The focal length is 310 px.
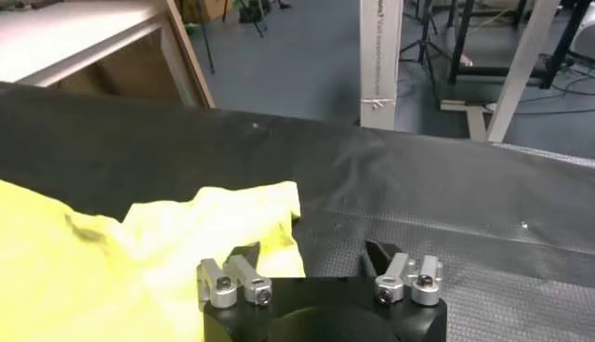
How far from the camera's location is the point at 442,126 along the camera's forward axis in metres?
1.573

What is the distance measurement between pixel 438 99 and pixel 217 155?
1668mm

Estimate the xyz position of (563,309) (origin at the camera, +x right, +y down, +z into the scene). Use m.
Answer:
(0.167, 0.084, 0.191)

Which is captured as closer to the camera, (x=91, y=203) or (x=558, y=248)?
(x=558, y=248)

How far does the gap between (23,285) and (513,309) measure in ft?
1.206

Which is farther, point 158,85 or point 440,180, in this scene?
point 158,85

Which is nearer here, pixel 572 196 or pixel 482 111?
pixel 572 196

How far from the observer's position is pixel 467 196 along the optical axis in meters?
0.264

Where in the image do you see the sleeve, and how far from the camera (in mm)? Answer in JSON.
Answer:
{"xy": [223, 223], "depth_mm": 265}

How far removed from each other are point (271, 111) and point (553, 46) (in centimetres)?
203.7

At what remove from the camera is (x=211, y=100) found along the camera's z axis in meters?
1.143

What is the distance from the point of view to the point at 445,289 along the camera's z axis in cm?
20.9

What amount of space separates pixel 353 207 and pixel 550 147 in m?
1.608

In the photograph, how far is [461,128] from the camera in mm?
1541

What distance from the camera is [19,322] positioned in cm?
22.6

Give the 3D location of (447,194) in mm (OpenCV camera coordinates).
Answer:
(131, 16, 268)

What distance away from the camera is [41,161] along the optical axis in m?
0.383

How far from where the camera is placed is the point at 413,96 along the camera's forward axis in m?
1.807
